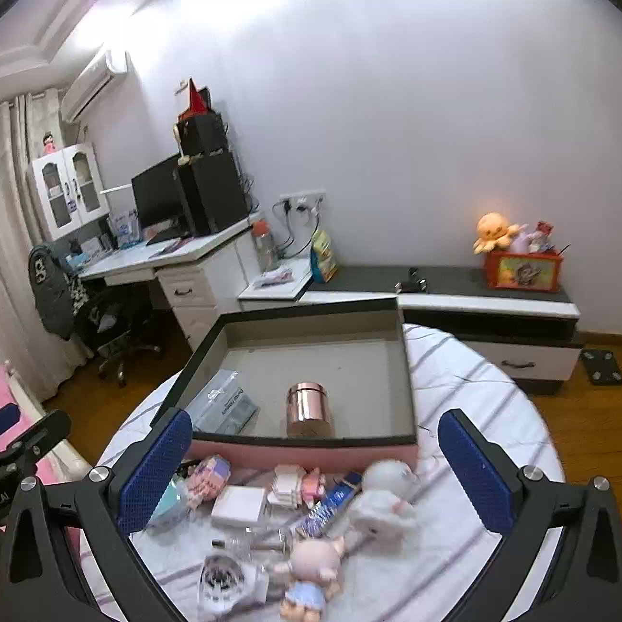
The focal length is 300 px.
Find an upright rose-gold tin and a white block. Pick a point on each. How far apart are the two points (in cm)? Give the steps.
Upright rose-gold tin: at (307, 407), depth ≈ 28.5 cm
White block: at (240, 505), depth ≈ 23.1 cm
Offset in the image plane ≈ 10.5 cm
Depth offset = 28.5 − 23.1 = 5.4 cm
Distance = √(offset in the image plane² + depth offset²) = √(10.5² + 5.4²) = 11.8 cm
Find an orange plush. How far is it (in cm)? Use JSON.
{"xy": [496, 230], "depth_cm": 94.2}
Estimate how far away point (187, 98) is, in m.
0.945
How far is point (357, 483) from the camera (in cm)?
24.0
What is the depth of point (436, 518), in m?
0.200
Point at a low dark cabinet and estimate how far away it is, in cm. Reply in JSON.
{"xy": [462, 292], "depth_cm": 105.5}
